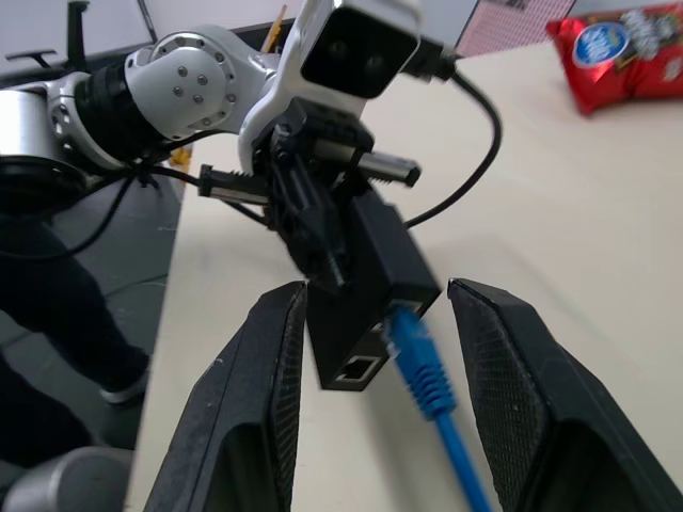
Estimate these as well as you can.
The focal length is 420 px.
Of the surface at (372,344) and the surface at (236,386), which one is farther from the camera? The surface at (372,344) is deeper.
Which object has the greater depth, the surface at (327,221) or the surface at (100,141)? That would be the surface at (100,141).
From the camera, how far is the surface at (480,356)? Around 8.1 centimeters.
